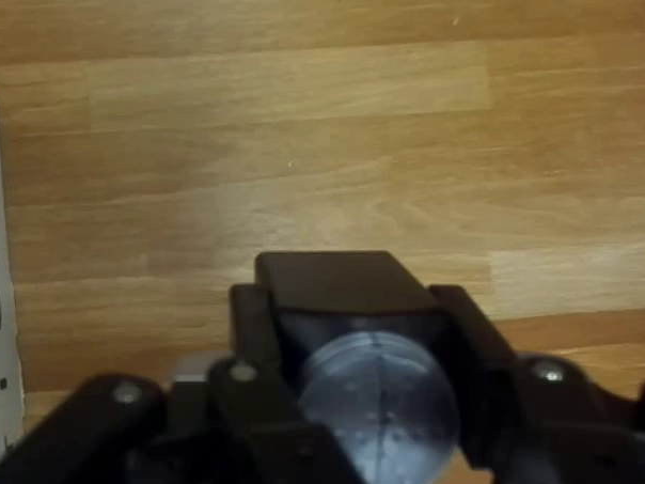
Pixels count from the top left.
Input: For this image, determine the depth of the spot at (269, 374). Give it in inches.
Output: 5.0
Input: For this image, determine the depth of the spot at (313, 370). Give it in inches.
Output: 5.4
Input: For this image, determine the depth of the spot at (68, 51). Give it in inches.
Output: 10.8
